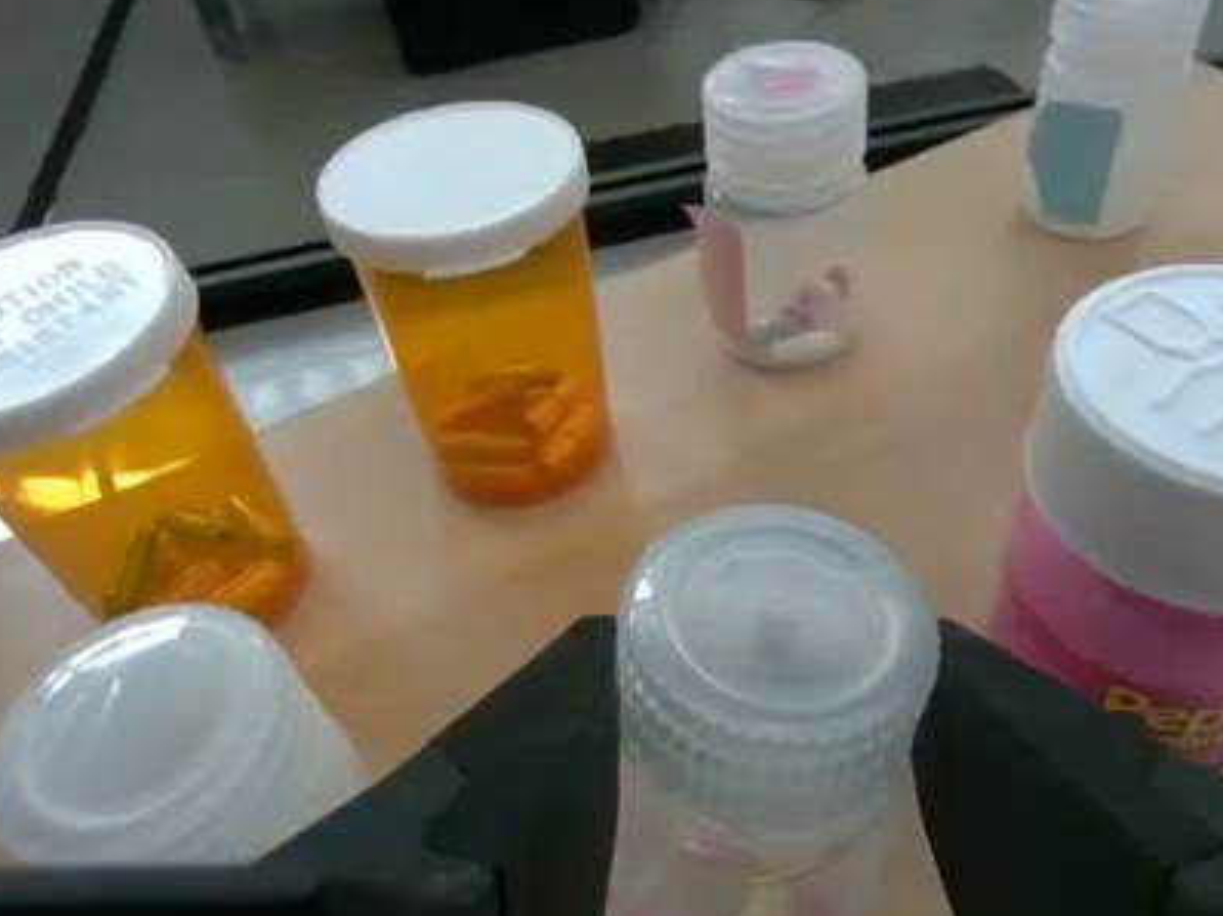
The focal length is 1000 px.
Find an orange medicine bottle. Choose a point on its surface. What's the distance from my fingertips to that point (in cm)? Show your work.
Where the fingertips would meet: pixel (768, 663), depth ~ 11.0 cm
Orange medicine bottle: pixel (453, 189), depth ~ 16.1 cm
Ahead = object depth - fingertip depth = 16.1 - 11.0 = 5.1 cm
Right of the fingertips ~ -4.6 cm
Down from the fingertips ~ -6.8 cm
Total distance = sqrt(ahead**2 + right**2 + down**2) = sqrt(5.1**2 + (-4.6)**2 + (-6.8)**2) = 9.7 cm
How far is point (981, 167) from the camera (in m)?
0.284
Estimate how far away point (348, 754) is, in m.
0.121
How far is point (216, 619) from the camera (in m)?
0.114
